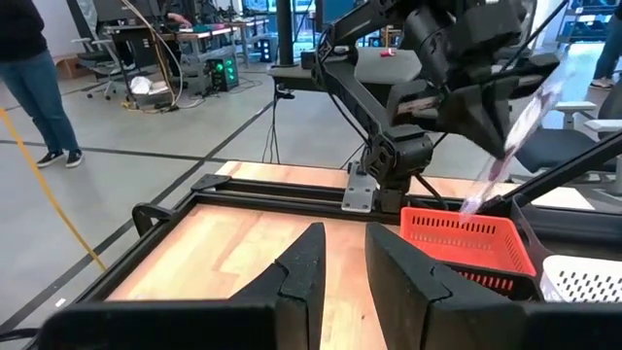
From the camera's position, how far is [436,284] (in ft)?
0.211

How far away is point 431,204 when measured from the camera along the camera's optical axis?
1.790ft

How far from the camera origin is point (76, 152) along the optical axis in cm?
271.5

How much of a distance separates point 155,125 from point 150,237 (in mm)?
3490

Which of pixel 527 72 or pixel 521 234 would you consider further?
pixel 521 234

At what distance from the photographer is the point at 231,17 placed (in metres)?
4.945

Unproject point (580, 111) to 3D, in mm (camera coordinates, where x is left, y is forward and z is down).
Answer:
(-1605, 1869, -400)

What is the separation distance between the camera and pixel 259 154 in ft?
9.223

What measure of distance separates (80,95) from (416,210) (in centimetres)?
588.8

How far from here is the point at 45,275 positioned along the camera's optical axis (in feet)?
5.228

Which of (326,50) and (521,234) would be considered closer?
(521,234)

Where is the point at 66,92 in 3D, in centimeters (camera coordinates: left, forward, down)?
(387.0, 487.6, -133.4)

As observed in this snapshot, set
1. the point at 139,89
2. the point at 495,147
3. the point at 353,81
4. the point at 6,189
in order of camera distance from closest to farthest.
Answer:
the point at 495,147
the point at 353,81
the point at 6,189
the point at 139,89

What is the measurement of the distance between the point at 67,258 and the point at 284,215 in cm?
176.6

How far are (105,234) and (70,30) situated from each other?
471.7cm

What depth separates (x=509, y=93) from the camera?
1.052 ft

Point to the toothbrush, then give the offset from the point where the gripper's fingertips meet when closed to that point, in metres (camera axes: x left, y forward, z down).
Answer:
(515, 131), offset (-0.178, 0.180, -0.062)

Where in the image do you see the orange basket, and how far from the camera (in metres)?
(466, 239), 0.461 metres

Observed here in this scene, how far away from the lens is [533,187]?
44.5cm
